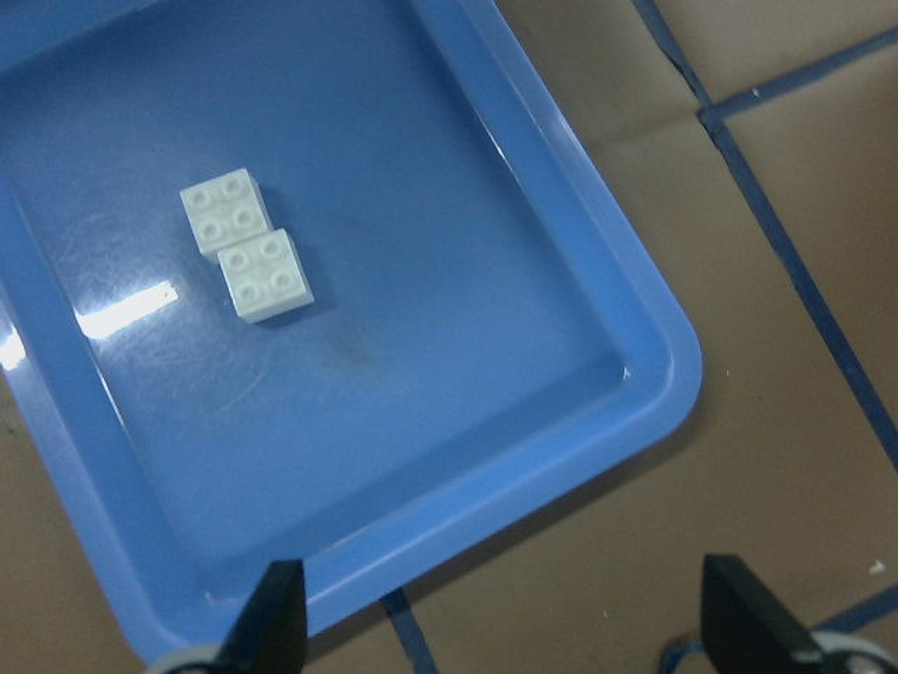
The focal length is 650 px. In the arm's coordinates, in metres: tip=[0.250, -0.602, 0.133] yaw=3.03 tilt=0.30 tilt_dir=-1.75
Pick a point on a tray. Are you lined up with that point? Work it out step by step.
Tray: pixel (494, 344)
Spot straight below the gripper: (478, 536)
Error right in the picture ≈ 0.011 m
Error up in the picture ≈ 0.084 m
Picture right, in the arm's axes = (cos(yaw), sin(yaw)) = (cos(3.03), sin(3.03)) = (-0.994, 0.111)
Picture up, in the arm's axes = (-sin(yaw), cos(yaw)) = (-0.111, -0.994)
Move = error right · picture right + error up · picture up = 0.011 · (-0.994, 0.111) + 0.084 · (-0.111, -0.994) = (-0.020, -0.082) m
New position = tip + move = (0.250, -0.602) + (-0.020, -0.082) = (0.230, -0.684) m
Distance to move = √((-0.020)² + (-0.082)²) = 0.084 m
Lined up (within 0.02 m)? 0.084 ≥ 0.02, so no
